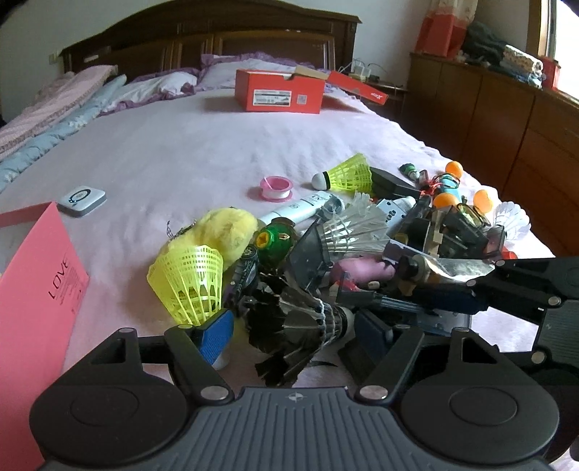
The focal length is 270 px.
Is it more than 4.6 cm from the camera to point column 118, row 368?
Answer: yes
Figure out whether the black shuttlecock at column 300, row 322 or point column 363, row 139 is nearer the camera.
Answer: the black shuttlecock at column 300, row 322
is point column 415, row 145 closer than 40 cm to the camera
Answer: no
Point column 159, row 278 or point column 463, row 83, farther from camera?
Answer: point column 463, row 83
Relative to the camera, is point column 232, row 244 nearer than point column 444, row 75?
Answer: yes
In three-dimensional space, how far apart are point column 363, row 139 and the black shuttlecock at column 300, row 322 (cm)? A rough figure will do.
Answer: 58 cm
what's the real distance point column 463, row 83 to point column 159, row 278
Answer in cm. A rough figure will do.
Answer: 172 cm
